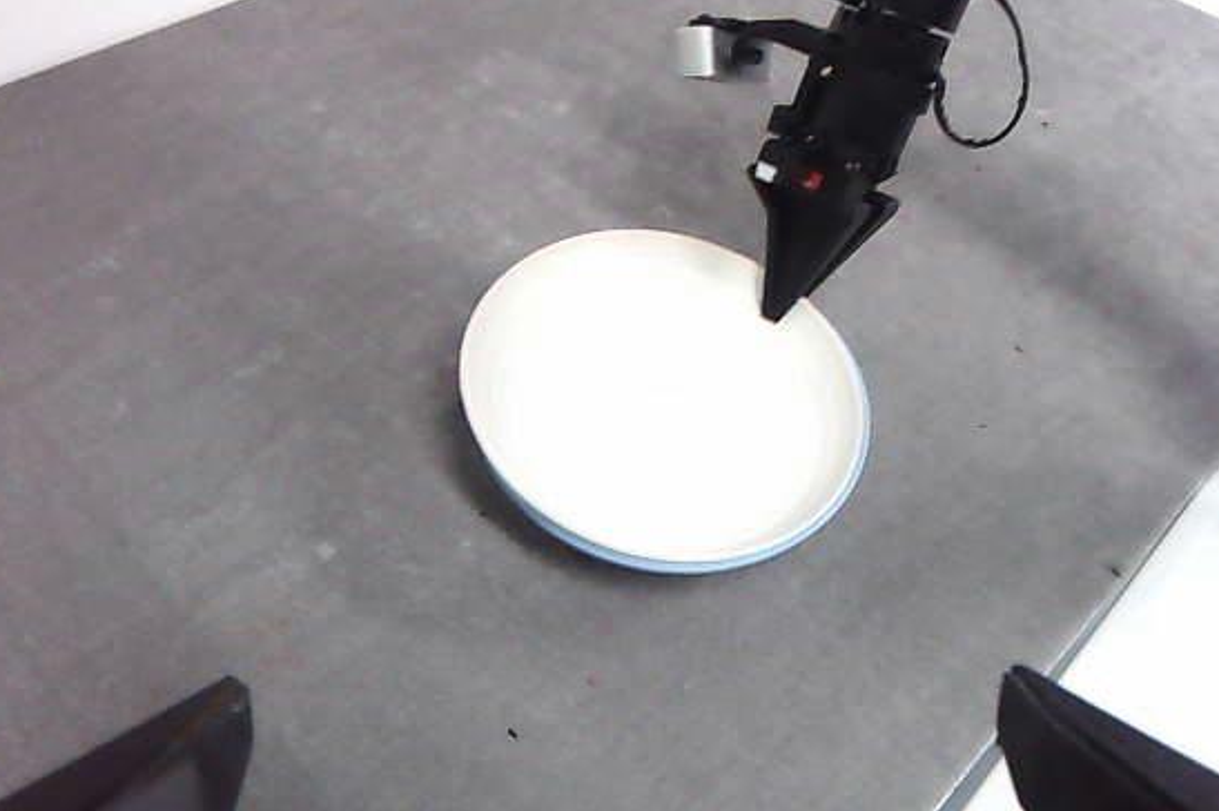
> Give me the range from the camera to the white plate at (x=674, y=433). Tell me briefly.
53.6 cm from the camera.
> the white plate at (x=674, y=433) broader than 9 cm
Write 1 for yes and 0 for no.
1
